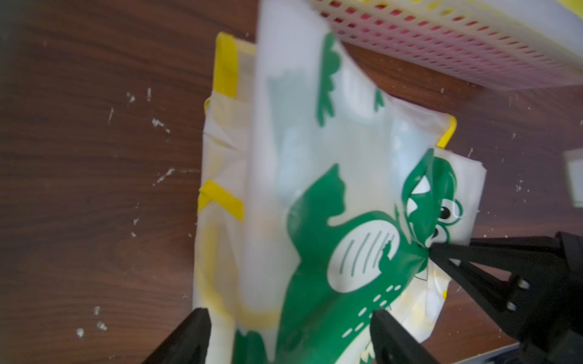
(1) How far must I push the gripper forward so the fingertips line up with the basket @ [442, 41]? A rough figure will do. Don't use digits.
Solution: Twelve centimetres
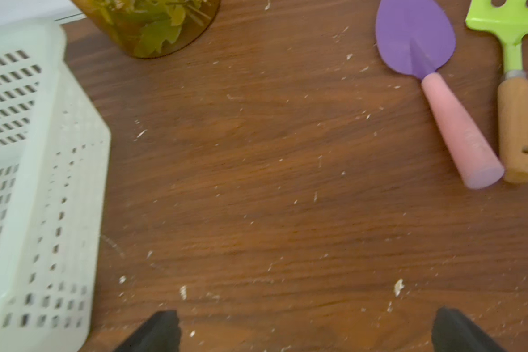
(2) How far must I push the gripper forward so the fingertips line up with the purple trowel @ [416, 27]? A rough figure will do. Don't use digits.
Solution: Twenty-six centimetres
